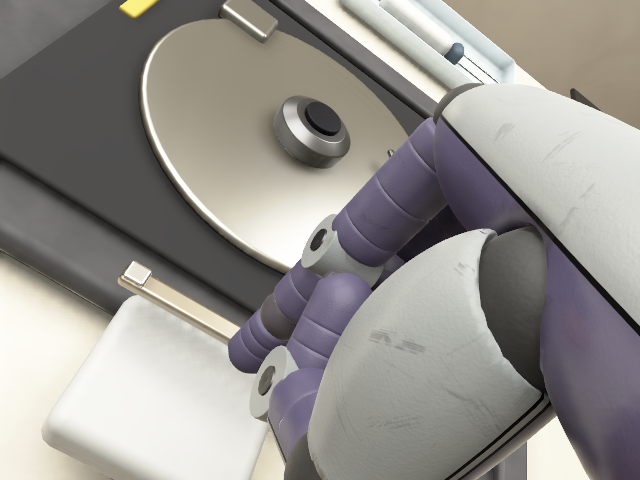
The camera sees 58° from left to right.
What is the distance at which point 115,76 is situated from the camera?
1.672 ft

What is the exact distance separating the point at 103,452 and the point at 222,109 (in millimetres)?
333

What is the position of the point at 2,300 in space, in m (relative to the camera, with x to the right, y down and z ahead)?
(-0.216, 0.041, 0.396)

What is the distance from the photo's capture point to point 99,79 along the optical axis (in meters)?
0.497

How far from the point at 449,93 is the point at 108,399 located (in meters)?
0.266

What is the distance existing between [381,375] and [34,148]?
41.2 cm

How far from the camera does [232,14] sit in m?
0.626

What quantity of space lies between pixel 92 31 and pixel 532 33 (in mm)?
2398

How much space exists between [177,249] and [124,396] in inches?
5.66

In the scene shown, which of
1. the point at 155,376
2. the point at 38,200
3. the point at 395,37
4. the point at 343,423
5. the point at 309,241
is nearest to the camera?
the point at 343,423

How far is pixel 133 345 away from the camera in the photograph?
1.136 feet

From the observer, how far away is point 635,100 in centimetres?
259.8

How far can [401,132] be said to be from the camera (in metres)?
0.699

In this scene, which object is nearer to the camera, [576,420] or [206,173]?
[576,420]

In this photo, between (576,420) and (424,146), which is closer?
(576,420)

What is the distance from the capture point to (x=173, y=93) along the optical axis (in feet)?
1.706

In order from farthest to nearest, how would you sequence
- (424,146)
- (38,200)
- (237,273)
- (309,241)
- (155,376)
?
1. (237,273)
2. (38,200)
3. (155,376)
4. (309,241)
5. (424,146)

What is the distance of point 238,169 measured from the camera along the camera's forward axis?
1.681 ft

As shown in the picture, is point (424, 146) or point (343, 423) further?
point (424, 146)

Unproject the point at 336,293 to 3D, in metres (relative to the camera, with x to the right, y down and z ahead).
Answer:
(0.004, 0.013, 0.140)

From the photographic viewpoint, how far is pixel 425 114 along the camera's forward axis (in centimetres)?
78.7

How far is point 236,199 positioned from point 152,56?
162 millimetres

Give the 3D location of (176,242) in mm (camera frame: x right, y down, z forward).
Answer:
(-111, 2, 449)
